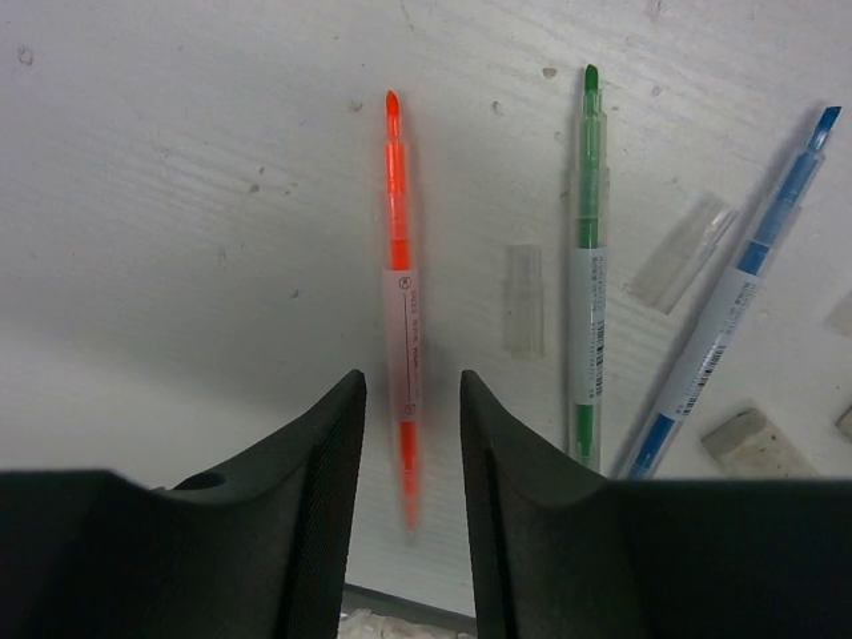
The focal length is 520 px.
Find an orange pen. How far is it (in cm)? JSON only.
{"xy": [402, 306], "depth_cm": 15.3}
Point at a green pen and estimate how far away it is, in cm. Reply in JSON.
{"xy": [586, 266], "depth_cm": 14.4}
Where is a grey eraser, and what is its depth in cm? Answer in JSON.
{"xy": [752, 443], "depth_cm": 15.8}
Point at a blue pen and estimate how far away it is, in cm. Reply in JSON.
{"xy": [714, 325], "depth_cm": 15.0}
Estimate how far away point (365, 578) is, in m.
0.193
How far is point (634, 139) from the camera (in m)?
0.137
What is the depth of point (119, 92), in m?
0.136
